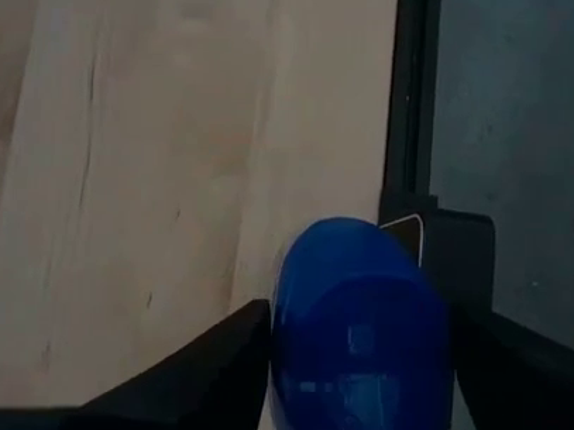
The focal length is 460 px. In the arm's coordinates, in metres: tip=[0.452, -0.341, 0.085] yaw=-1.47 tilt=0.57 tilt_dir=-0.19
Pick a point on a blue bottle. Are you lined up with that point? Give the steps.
Blue bottle: pixel (357, 344)
Going straight down, the gripper lands at: (366, 323)
Gap right in the picture ≈ -0.006 m
Gap up in the picture ≈ -0.005 m
Picture right, in the arm's axes = (cos(yaw), sin(yaw)) = (cos(-1.47), sin(-1.47)) = (0.101, -0.995)
Picture up, in the arm's axes = (-sin(yaw), cos(yaw)) = (0.995, 0.101)
Move = gap right × picture right + gap up × picture up = -0.006 × (0.101, -0.995) + (-0.005) × (0.995, 0.101) = (-0.006, 0.005) m
Goal = tip + move = (0.452, -0.341) + (-0.006, 0.005) = (0.446, -0.336) m
Length of the move = √((-0.006)² + 0.005²) = 0.008 m
Lined up (within 0.02 m)? 0.008 < 0.02, so yes
